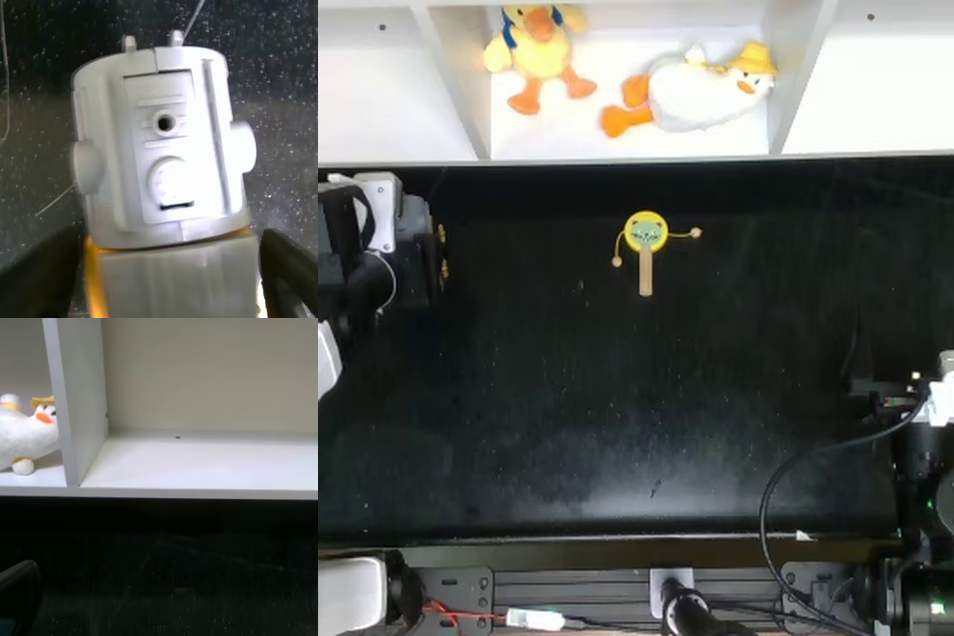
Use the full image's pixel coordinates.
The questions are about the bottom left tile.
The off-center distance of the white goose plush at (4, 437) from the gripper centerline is 20 cm left.
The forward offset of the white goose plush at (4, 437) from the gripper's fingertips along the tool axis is 23 cm.
